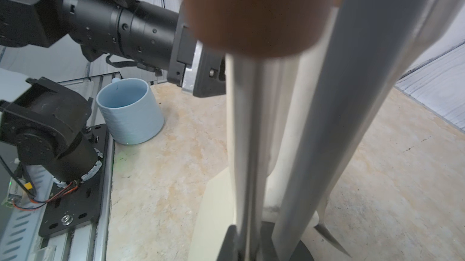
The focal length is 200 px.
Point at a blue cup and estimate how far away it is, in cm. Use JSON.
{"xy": [117, 100], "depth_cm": 39.9}
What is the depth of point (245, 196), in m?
0.07
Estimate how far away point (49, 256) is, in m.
0.26
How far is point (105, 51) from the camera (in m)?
0.20
